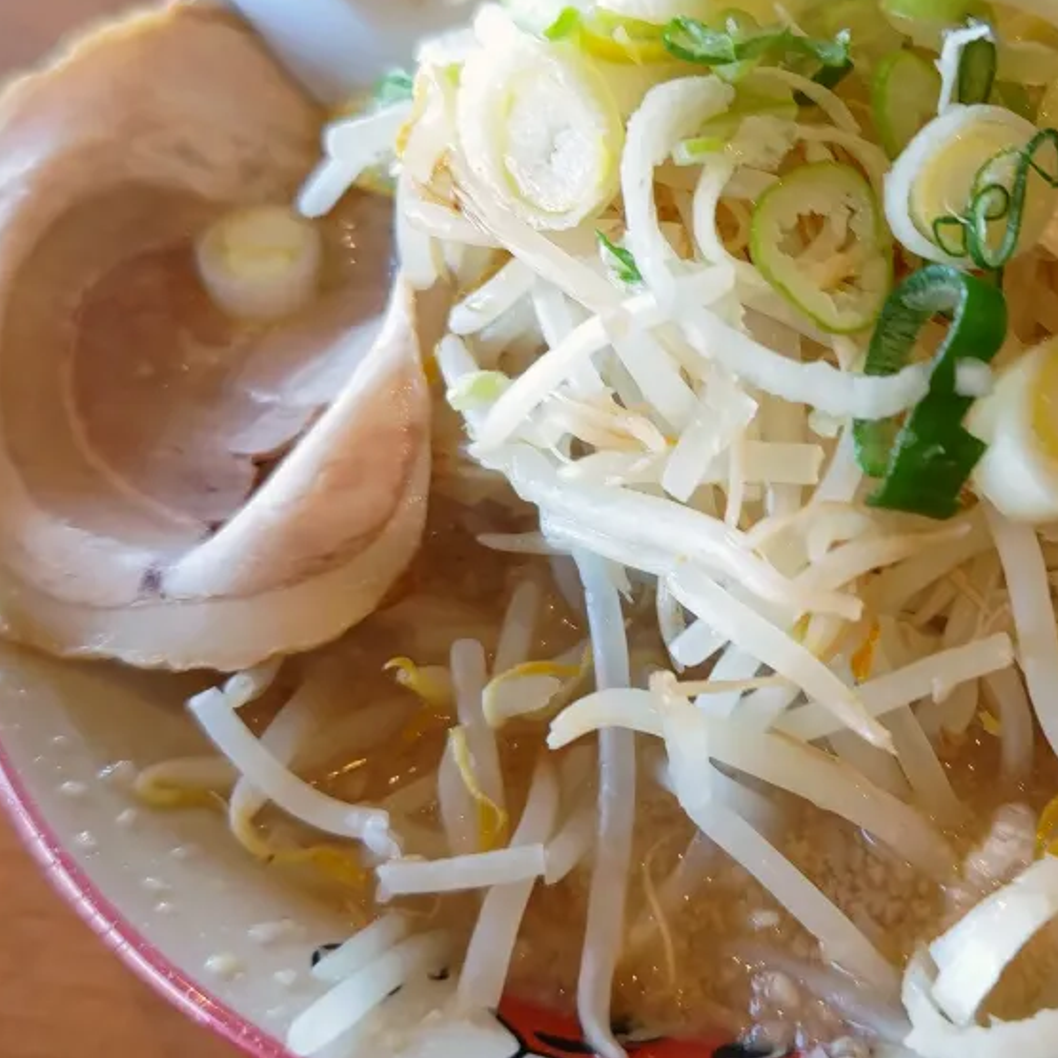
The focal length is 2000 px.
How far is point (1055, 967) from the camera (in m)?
0.23
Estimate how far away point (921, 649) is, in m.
0.24
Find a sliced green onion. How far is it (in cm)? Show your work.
Pixel: (944, 408)
Opposite edges: (908, 511), (952, 269)
Size in pixels = √((952 - 908)² + (511 - 269)²) = 246 px
Actual size ≈ 2.7 cm
Distance = focal length · actual size / size in pixels = 2000 · 2.7 / 246 = 22.0 cm
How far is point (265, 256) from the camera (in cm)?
27.3
